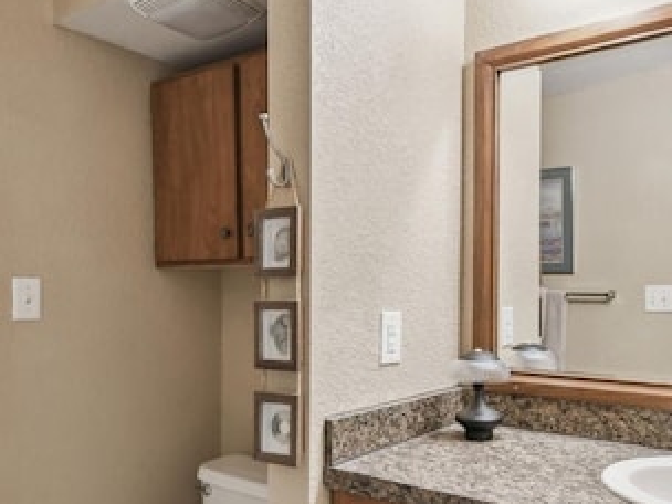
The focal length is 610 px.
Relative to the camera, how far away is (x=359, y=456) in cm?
128

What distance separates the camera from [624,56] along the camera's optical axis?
1495 mm

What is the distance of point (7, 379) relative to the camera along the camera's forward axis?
5.95ft

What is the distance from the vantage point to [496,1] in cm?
171

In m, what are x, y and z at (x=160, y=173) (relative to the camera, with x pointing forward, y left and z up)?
(2.19, 0.59, 0.25)

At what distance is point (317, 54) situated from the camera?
4.24ft

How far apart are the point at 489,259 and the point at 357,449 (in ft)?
2.17

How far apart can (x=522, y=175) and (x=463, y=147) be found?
190mm

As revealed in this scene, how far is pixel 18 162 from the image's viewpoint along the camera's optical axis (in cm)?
189

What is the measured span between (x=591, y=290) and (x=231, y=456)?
1348mm

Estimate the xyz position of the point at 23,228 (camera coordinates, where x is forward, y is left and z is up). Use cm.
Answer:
(188, 90, 5)

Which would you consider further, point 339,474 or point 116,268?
point 116,268

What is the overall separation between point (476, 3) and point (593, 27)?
1.20 feet

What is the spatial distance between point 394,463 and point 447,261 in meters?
0.62

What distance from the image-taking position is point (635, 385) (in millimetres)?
1379

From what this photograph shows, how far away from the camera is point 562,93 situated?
62.8 inches

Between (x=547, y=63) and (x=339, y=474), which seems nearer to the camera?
(x=339, y=474)

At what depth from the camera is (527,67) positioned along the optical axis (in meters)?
1.65

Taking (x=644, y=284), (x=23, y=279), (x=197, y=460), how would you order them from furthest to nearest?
(x=197, y=460) > (x=23, y=279) > (x=644, y=284)

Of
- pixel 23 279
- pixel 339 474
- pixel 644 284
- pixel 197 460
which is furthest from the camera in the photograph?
pixel 197 460

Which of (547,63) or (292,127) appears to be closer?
(292,127)

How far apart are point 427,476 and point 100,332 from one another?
4.27 feet

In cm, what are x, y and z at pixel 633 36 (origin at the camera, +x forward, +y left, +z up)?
(145, -71, 50)
